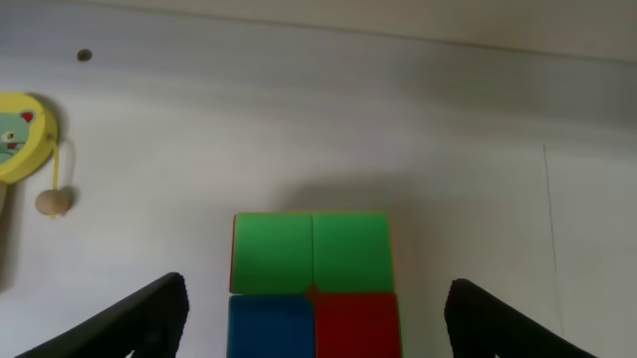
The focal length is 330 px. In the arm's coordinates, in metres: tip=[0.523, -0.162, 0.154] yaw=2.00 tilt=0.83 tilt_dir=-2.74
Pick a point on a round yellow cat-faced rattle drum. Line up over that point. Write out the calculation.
Round yellow cat-faced rattle drum: at (27, 120)
Where the gripper would land: (317, 282)
Gap right in the picture: about -0.144 m
Gap up in the picture: about 0.075 m
Picture right, in the arm's axes = (cos(yaw), sin(yaw)) = (cos(2.00), sin(2.00)) = (-0.416, 0.909)
Picture up, in the arm's axes = (-sin(yaw), cos(yaw)) = (-0.909, -0.416)
Move = gap right * picture right + gap up * picture up = -0.144 * (-0.416, 0.909) + 0.075 * (-0.909, -0.416) = (-0.008, -0.162) m
Target = tip + move = (0.523, -0.162) + (-0.008, -0.162) = (0.515, -0.324) m
Length of the move = sqrt((-0.008)^2 + (-0.162)^2) = 0.162 m
Lined up already (within 0.02 m)? 0.162 >= 0.02, so no
